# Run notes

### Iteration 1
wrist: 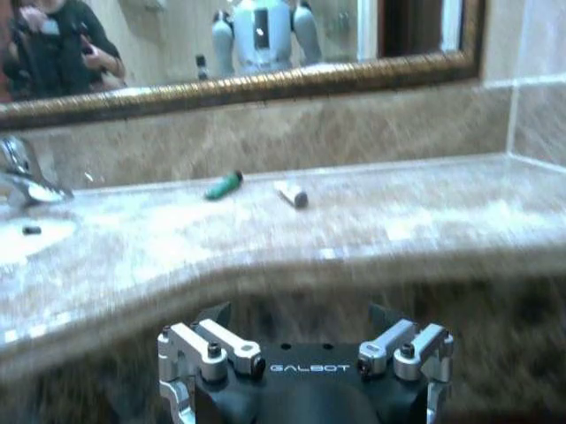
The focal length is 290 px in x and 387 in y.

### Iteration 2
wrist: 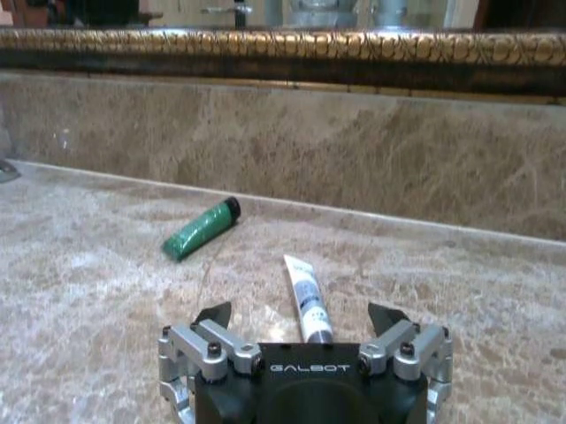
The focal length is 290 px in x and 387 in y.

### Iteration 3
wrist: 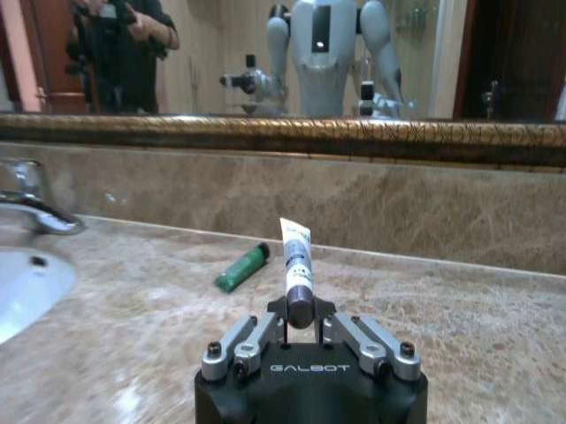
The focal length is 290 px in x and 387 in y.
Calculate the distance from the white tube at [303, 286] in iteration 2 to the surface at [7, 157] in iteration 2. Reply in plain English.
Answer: Straight-line distance, the white tube at [303, 286] in iteration 2 to the surface at [7, 157] in iteration 2: 25.6 in.
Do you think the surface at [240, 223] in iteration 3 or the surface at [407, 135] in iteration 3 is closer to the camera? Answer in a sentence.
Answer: Between the surface at [240, 223] in iteration 3 and the surface at [407, 135] in iteration 3, the lens is nearest to the surface at [407, 135] in iteration 3.
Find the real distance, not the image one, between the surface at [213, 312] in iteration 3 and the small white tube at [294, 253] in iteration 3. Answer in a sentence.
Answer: Between the surface at [213, 312] in iteration 3 and the small white tube at [294, 253] in iteration 3, the distance is 7.7 in.
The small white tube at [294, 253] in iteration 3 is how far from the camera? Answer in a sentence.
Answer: Seen from the camera, the small white tube at [294, 253] in iteration 3 lies at a depth of 9.8 in.
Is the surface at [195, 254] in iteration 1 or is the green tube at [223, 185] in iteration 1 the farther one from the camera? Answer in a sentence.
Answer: Comparing the green tube at [223, 185] in iteration 1 and the surface at [195, 254] in iteration 1, the more distant object is the green tube at [223, 185] in iteration 1.
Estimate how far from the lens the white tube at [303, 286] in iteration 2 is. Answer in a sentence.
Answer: The distance between the lens and the white tube at [303, 286] in iteration 2 is 10.1 in.
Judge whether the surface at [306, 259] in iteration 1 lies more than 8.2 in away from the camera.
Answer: Yes
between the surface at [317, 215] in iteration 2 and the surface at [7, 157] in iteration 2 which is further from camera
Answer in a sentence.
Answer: Of the surface at [317, 215] in iteration 2 and the surface at [7, 157] in iteration 2, the one farther from the camera is the surface at [7, 157] in iteration 2.
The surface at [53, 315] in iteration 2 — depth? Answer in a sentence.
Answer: Along the camera's viewing axis, the surface at [53, 315] in iteration 2 is 9.9 in out.
